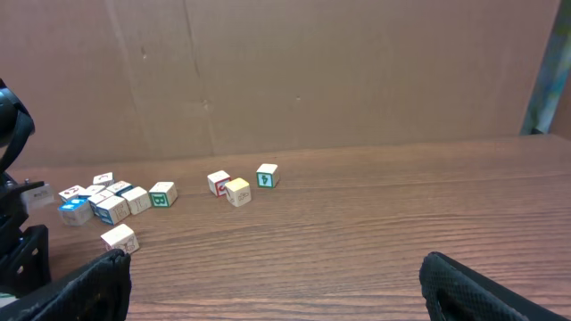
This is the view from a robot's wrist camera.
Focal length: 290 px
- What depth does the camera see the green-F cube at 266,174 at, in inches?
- Approx. 19.1 inches.
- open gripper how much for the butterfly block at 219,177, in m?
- Approx. 0.036 meters.
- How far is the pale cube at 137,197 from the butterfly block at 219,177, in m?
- Approx. 0.128 meters.
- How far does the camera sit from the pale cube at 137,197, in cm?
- Approx. 45.0 centimeters.
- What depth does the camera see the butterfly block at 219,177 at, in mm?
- Approx. 478 millimeters.
